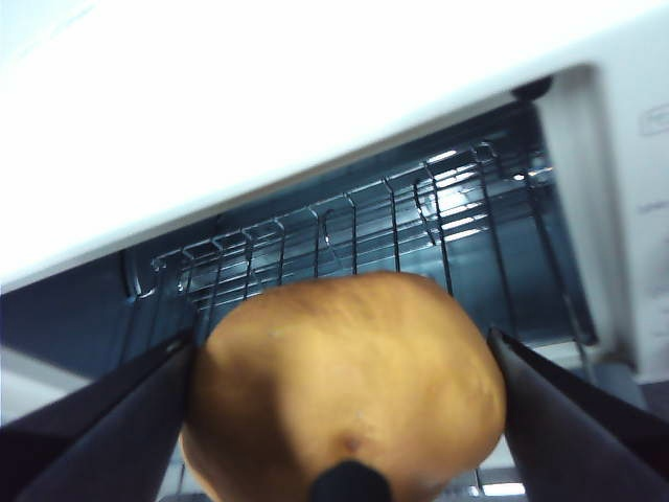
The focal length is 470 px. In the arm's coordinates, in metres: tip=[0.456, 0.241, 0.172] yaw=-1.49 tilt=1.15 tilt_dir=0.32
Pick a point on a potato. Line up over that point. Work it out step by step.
Potato: pixel (345, 387)
Spot straight below the gripper: (342, 340)
Gap right in the picture ~ 0.013 m
Gap up in the picture ~ -0.026 m
Picture right, in the arm's axes = (cos(yaw), sin(yaw)) = (cos(-1.49), sin(-1.49)) = (0.081, -0.997)
Picture up, in the arm's axes = (-sin(yaw), cos(yaw)) = (0.997, 0.081)
Move = gap right * picture right + gap up * picture up = 0.013 * (0.081, -0.997) + (-0.026) * (0.997, 0.081) = (-0.025, -0.015) m
New position = tip + move = (0.456, 0.241) + (-0.025, -0.015) = (0.431, 0.226) m
Length of the move = sqrt((-0.025)**2 + (-0.015)**2) = 0.029 m
Already lined up (within 0.02 m)? 0.029 >= 0.02, so no
